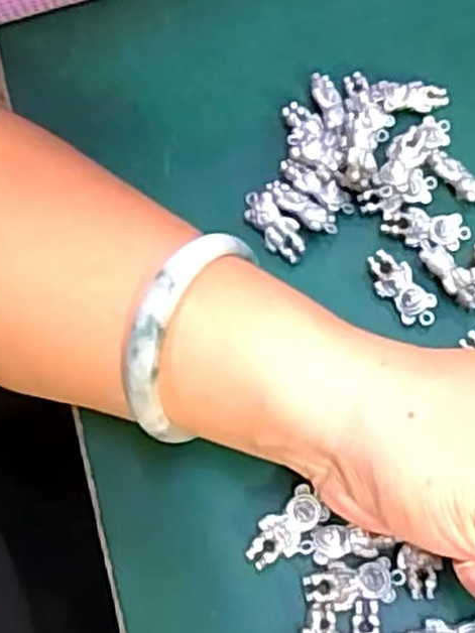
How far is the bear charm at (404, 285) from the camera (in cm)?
30.3
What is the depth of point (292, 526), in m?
0.27
